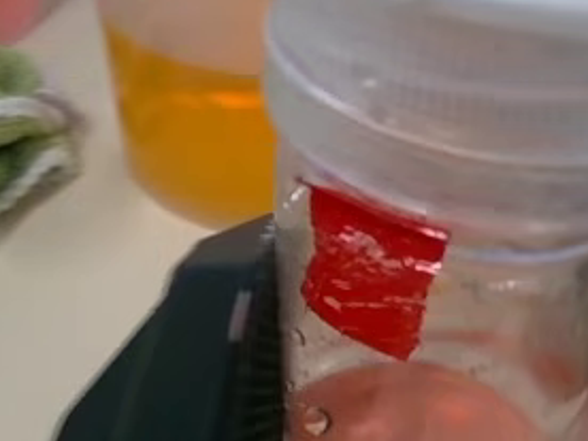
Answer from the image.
pixel 273,241 camera depth:
3.1 inches.
pixel 292,218 camera depth:
2.8 inches.
pixel 429,216 camera depth:
2.5 inches.
pixel 572,356 camera depth:
3.0 inches.
pixel 120,165 camera depth:
14.1 inches.
